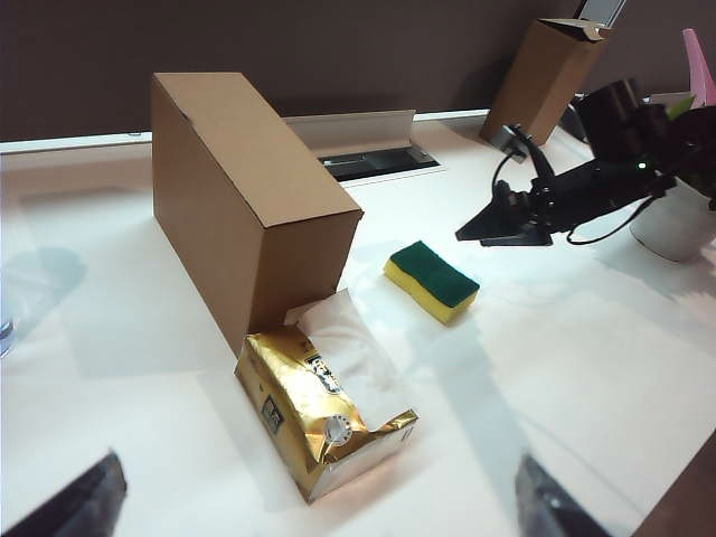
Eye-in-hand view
Q1. how far away is the tissue pack at [322, 408] from the camera in this shot
Answer in a sentence.
A1. From the viewpoint of this photo, the tissue pack at [322, 408] is 39.9 centimeters away.

Q2. Tell me the distance between pixel [114, 87] and the tissue pack at [322, 408]. Answer in a sentence.
A2. Between pixel [114, 87] and the tissue pack at [322, 408], the distance is 47.1 centimeters.

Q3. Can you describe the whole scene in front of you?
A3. I'm looking down at a white tabletop where a large cardboard box stands behind an opened gold foil pack, with a sponge nearby. A black robot arm reaches in from the right, near a white pot. Another cardboard box stands at the back against a dark backdrop.

Q4. Pixel [354, 90] and pixel [114, 87]: which is further from the camera? Answer in a sentence.
A4. Of pixel [354, 90] and pixel [114, 87], the more remote from the camera is pixel [354, 90].

Q5. Pixel [687, 218] — depth? Answer in a sentence.
A5. Along the camera's viewing axis, pixel [687, 218] is 83.1 centimeters out.

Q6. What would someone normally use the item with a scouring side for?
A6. It is normally used for scrubbing and washing dishes or surfaces.

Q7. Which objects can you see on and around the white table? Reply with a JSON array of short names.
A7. ["large brown cardboard box", "opened gold foil pack", "green and yellow sponge", "black robot arm with gripper", "tall brown cardboard box in the background", "white plant pot"]

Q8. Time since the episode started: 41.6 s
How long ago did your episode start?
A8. 41.6 seconds ago.

